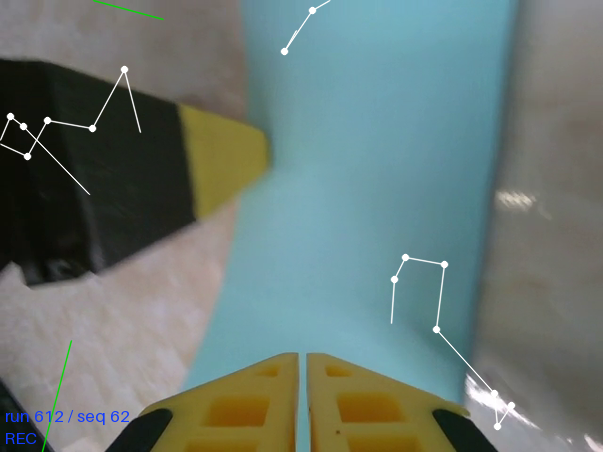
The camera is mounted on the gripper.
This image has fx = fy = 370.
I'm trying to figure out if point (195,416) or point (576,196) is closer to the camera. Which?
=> Point (195,416) is closer.
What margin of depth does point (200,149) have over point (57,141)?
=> It's 0.8 inches deeper.
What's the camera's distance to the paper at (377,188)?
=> It's about 4.6 inches away.
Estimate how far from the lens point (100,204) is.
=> Point (100,204) sits about 3.7 inches away.
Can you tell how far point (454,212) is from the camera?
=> Its depth is about 4.0 inches.
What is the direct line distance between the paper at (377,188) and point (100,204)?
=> 3.1 inches or so.
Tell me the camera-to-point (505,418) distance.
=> About 3.9 inches.
